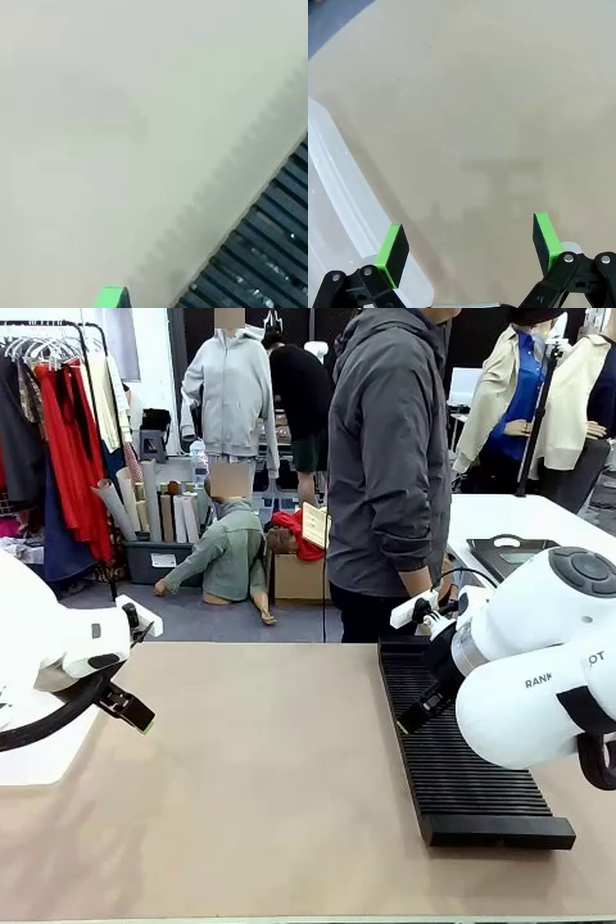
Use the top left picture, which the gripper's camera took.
Question: please estimate depth for the surface at (37, 293)
[A] 14.0 cm
[B] 25.9 cm
Answer: B

Question: Is the surface at (77, 81) out past 10 cm from the camera?
[A] No
[B] Yes
Answer: B

Question: How far off is the surface at (304, 55) from whoever took this picture?
[A] 50.9 cm
[B] 14.1 cm
[C] 26.8 cm
Answer: C

Question: So how far away from us is the surface at (304, 105) in this picture?
[A] 55.1 cm
[B] 12.6 cm
[C] 6.0 cm
[D] 26.4 cm
Answer: D

Question: The surface at (13, 39) — depth?
[A] 18.8 cm
[B] 28.0 cm
Answer: B

